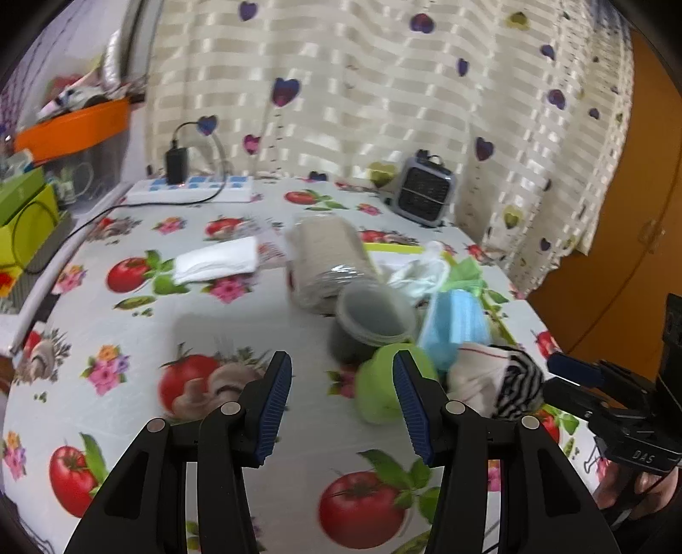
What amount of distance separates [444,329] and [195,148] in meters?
0.577

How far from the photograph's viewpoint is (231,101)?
1.304 ft

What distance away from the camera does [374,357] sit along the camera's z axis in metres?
0.186

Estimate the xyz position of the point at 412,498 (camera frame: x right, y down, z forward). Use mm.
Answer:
(58, 168, 155)

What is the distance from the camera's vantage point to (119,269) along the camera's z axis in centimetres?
25.1

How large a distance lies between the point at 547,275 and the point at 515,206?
42.4 centimetres

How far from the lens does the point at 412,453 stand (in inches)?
7.37

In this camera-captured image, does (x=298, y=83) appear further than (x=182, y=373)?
Yes

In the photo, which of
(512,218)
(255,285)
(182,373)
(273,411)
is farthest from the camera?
(512,218)

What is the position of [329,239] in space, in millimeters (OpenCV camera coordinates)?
(-12, -54, 279)

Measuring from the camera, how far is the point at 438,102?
1.551ft

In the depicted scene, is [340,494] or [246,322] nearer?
[340,494]

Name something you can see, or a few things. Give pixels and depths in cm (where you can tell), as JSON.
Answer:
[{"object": "folded white cloth", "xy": [217, 264], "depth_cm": 25.0}, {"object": "green lid", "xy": [379, 391], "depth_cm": 16.9}, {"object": "power strip", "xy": [192, 191], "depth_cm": 39.5}, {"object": "wrapped beige roll", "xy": [328, 260], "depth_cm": 25.6}, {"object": "clear plastic tub", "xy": [371, 320]}]

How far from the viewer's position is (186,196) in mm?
394

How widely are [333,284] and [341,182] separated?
44.3cm

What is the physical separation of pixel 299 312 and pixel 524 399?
250 millimetres

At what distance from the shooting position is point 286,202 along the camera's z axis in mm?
474

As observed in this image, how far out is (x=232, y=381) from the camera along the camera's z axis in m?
0.203
